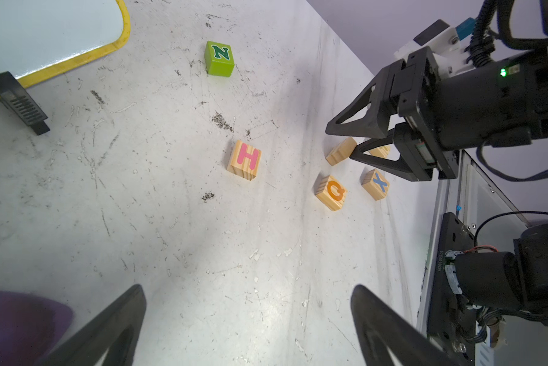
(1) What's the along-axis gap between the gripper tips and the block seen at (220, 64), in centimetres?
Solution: 20.8 cm in the pointing direction.
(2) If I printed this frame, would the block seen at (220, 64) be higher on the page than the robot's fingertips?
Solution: Yes.
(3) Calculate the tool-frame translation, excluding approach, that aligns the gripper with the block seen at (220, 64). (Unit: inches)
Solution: You'd move 1.4 in left and 3.7 in up.
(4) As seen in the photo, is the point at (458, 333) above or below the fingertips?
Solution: The point at (458, 333) appears below the fingertips in the photo.
